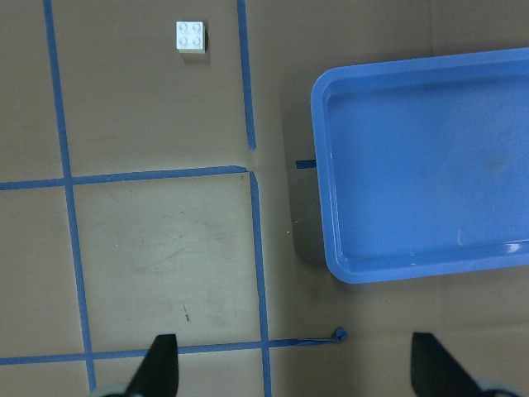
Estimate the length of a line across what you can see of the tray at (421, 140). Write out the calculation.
Physical size: about 26.6 cm
Edges: (418, 59), (438, 274)
Size in the image = sqrt((438 - 418)^2 + (274 - 59)^2) = 216 px
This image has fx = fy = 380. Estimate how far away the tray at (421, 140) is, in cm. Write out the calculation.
Depth = focal length * physical size / size in the image = 380 * 26.6 / 216 = 46.8 cm
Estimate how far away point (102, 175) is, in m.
0.497
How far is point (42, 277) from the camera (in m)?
0.510
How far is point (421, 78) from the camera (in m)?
0.479
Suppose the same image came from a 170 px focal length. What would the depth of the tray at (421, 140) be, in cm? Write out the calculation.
Depth = focal length * physical size / size in the image = 170 * 26.6 / 216 = 20.9 cm
